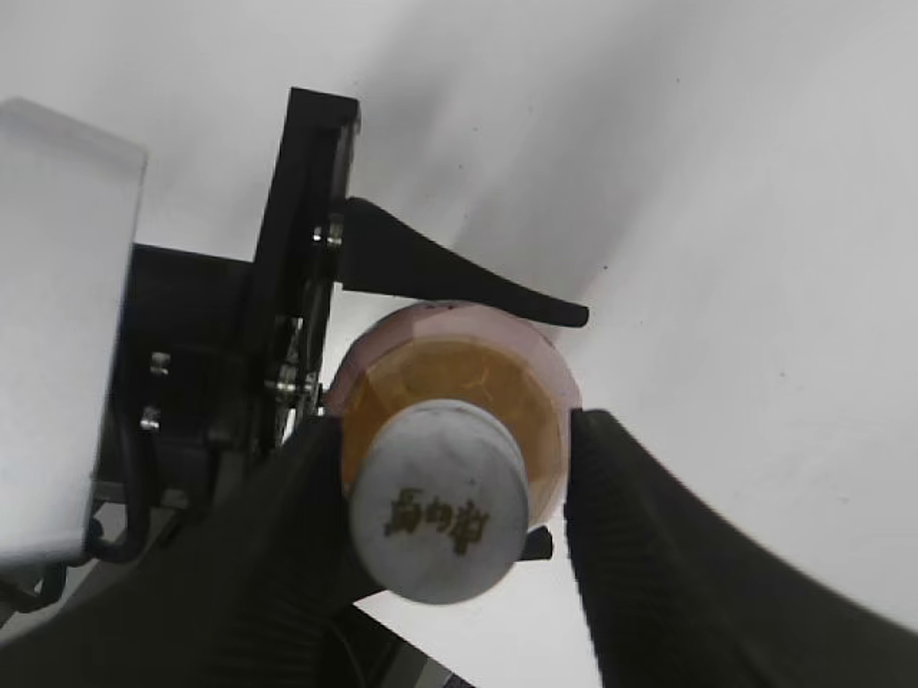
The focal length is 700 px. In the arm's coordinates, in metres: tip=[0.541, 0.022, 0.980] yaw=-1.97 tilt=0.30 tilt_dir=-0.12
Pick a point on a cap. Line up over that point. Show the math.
Cap: pixel (435, 521)
Where the gripper would land: (455, 465)
Offset right in the picture ≈ -0.003 m
Offset up in the picture ≈ -0.007 m
Picture right, in the arm's axes = (cos(yaw), sin(yaw)) = (cos(-1.97), sin(-1.97)) = (-0.389, -0.921)
Picture up, in the arm's axes = (-sin(yaw), cos(yaw)) = (0.921, -0.389)
Move = offset right × picture right + offset up × picture up = -0.003 × (-0.389, -0.921) + (-0.007) × (0.921, -0.389) = (-0.005, 0.005) m
Goal = tip + move = (0.541, 0.022) + (-0.005, 0.005) = (0.536, 0.027) m
Distance to move = √((-0.005)² + 0.005²) = 0.007 m
Lined up before the move (within 0.02 m)? 0.007 < 0.02, so yes
